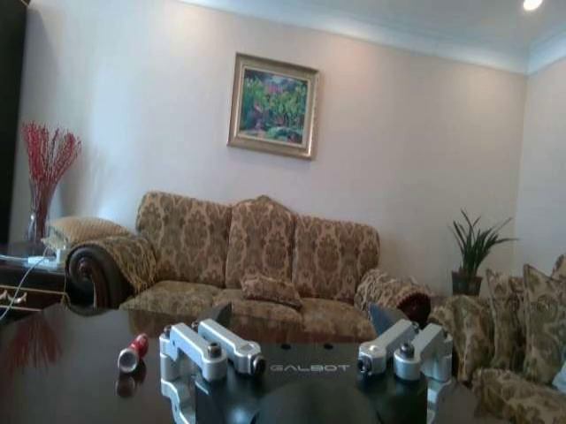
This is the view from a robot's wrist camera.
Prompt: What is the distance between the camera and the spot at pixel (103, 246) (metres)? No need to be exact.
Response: Its depth is about 1.7 metres.

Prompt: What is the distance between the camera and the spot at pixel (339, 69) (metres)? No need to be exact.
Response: Its depth is about 2.8 metres.

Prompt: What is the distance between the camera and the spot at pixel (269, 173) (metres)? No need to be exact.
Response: Its depth is about 2.7 metres.

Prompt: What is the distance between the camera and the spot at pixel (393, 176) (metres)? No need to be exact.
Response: Its depth is about 2.9 metres.

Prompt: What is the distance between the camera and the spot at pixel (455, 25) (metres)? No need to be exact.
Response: Its depth is about 2.8 metres.

